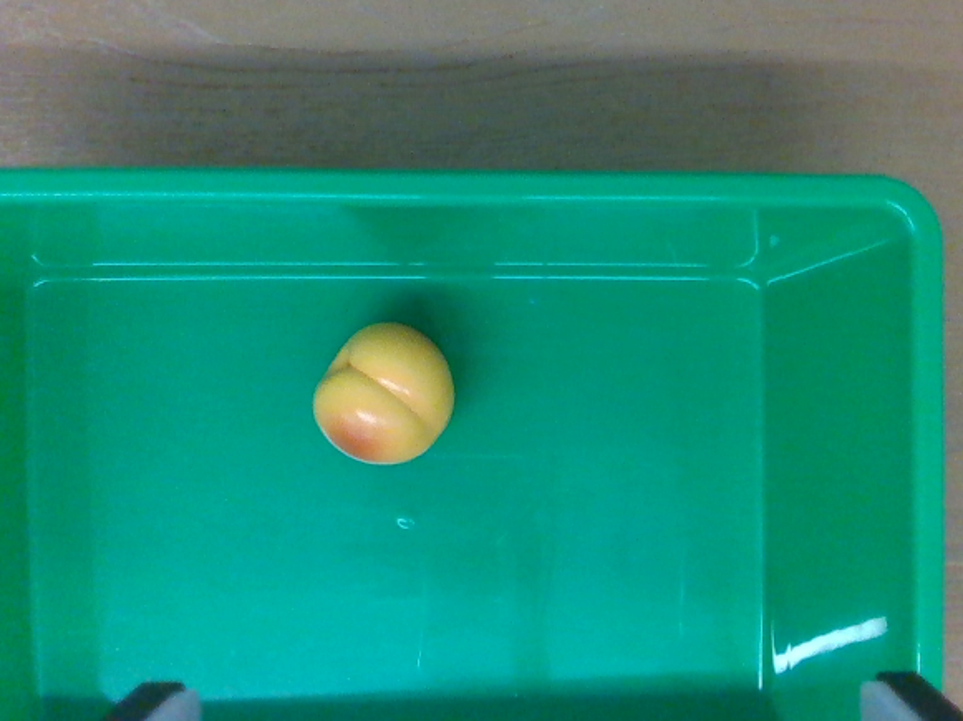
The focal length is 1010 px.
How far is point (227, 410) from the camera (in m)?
0.476
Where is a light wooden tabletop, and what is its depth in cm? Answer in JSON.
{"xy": [531, 25], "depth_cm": 48.2}
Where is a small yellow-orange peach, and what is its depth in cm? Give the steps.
Location: (383, 393)
Edges: (348, 455), (426, 338)
Size in the image = √((426 - 348)² + (455 - 338)²) = 141 px
Physical size ≈ 6.1 cm
Depth = focal length · physical size / size in the image = 1010 · 6.1 / 141 = 43.7 cm
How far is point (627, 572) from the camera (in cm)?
48.7
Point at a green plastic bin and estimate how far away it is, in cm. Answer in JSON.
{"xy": [846, 357], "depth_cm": 41.4}
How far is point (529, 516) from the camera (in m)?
0.484
